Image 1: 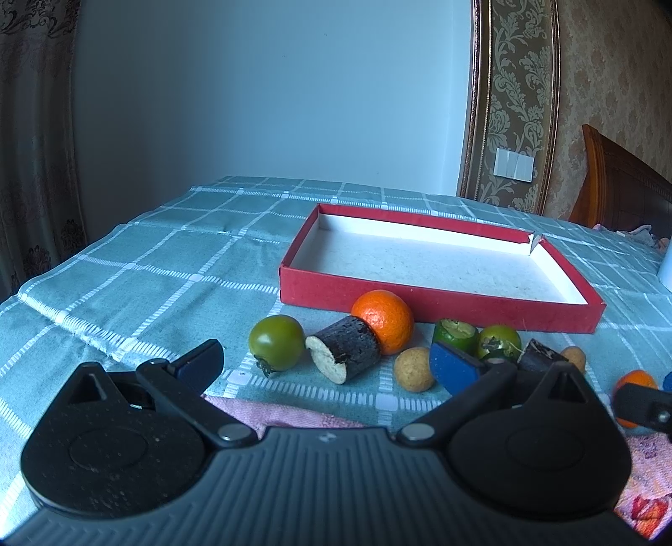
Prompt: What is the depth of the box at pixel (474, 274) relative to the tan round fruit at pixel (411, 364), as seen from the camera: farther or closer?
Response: Farther

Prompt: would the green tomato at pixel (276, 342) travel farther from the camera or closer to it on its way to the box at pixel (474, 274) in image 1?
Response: Farther

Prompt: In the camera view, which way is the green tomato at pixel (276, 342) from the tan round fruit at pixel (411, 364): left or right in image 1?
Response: Left

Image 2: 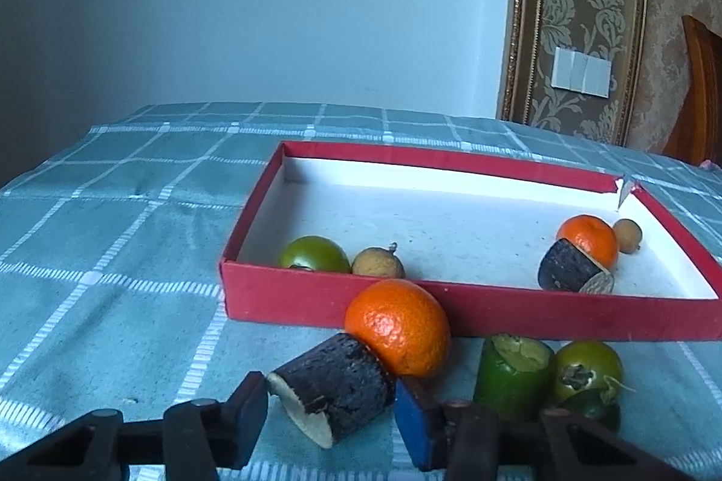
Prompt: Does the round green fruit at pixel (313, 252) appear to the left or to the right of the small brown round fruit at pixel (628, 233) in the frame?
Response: Left

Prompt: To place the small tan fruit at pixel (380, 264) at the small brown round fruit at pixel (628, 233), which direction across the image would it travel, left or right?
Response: Right

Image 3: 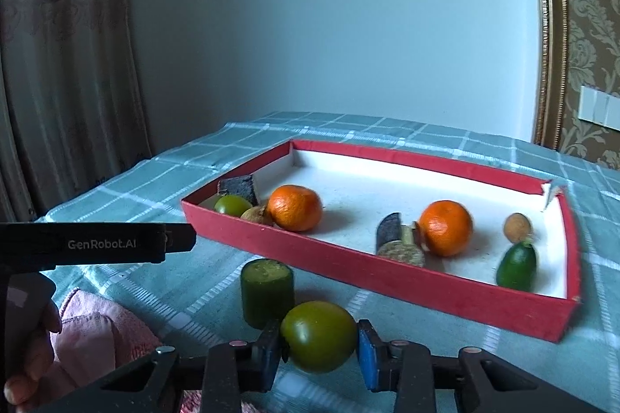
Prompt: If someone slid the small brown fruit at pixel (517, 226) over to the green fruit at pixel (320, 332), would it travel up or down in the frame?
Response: Down

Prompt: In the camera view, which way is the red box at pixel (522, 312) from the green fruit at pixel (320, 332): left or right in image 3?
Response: Right

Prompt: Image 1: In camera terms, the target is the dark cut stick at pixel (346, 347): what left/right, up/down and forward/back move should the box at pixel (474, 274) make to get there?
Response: 15.6cm to the left, 3.8cm down and 15.4cm back

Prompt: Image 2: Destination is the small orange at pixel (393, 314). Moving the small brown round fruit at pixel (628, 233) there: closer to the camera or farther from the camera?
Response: Closer

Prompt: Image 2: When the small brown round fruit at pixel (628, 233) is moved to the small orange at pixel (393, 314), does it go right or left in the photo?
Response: Left

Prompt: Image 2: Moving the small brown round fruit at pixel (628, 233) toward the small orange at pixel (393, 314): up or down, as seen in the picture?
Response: Down

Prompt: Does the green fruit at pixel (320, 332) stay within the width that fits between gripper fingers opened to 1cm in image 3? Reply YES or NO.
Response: NO

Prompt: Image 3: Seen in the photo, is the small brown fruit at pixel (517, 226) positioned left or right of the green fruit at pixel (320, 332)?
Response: Right

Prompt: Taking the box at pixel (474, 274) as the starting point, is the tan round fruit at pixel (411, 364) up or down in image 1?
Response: Down

